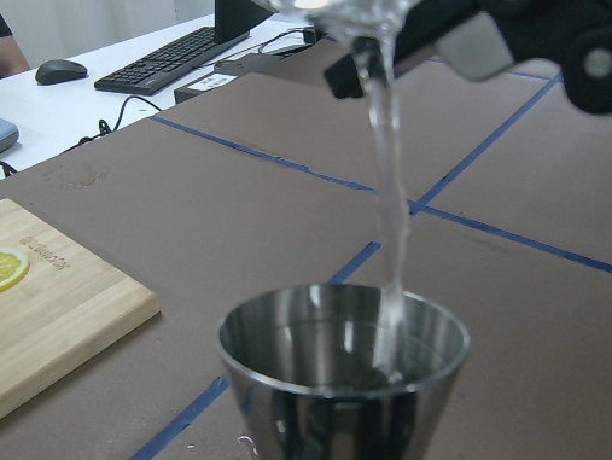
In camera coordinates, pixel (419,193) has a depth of 0.548 m.
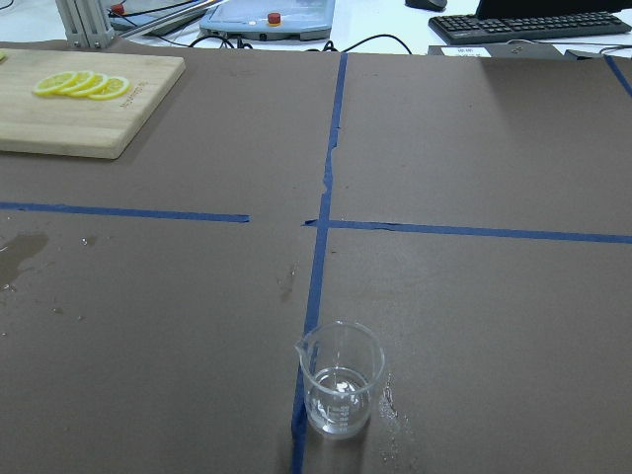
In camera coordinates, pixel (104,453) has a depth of 0.284 m.
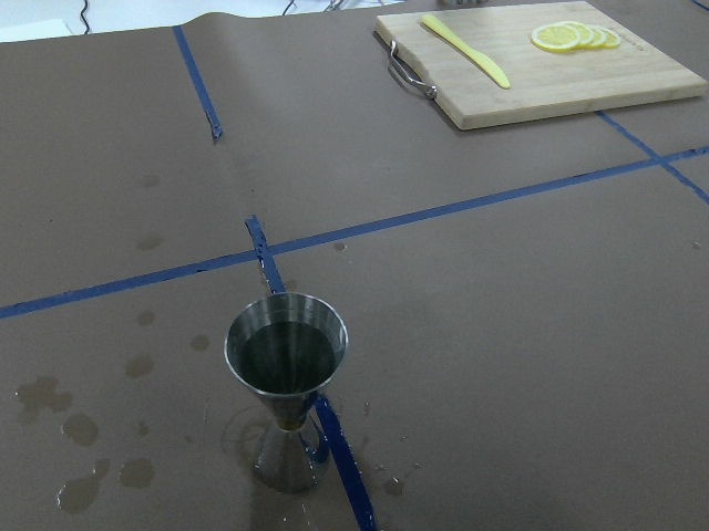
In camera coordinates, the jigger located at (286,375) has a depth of 0.229 m.
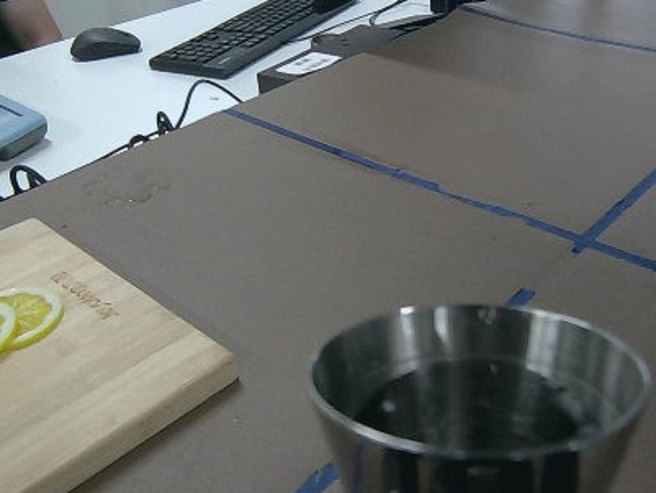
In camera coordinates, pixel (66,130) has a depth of 1.015 m.
